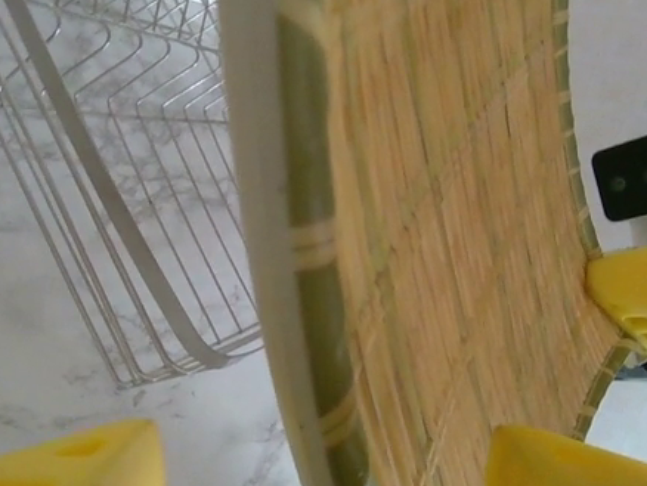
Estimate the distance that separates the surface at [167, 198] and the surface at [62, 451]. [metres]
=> Roughly 0.436 m.
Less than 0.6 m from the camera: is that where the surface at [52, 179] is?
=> Yep.
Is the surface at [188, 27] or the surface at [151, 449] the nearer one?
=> The surface at [151, 449].
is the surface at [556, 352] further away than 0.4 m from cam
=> Nope.
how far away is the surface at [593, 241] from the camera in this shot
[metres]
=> Roughly 0.253 m.
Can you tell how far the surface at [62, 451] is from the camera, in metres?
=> Roughly 0.078 m.
